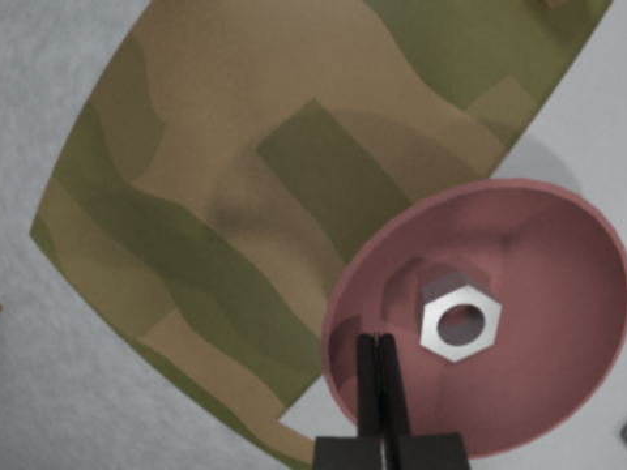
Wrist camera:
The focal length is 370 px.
Question: Point (205, 196) is how far from the camera? Tell me briefly.
Answer: It's roughly 16.3cm from the lens.

Question: How far from the camera would you say the bowl near (538, 290) is? Tell me briefly.
Answer: Approximately 14.4cm.

Question: If I'm looking through this camera, how far away is point (466, 227)? Tell me briefly.
Answer: About 13.9cm from the camera.

Question: Which is farther away in this picture, point (302, 303) or point (51, 127)? Tell me briefly.
Answer: Point (51, 127), it's more distant.

Question: i need the depth for point (165, 406)
Tell me briefly.
Answer: Its depth is about 110.1cm.

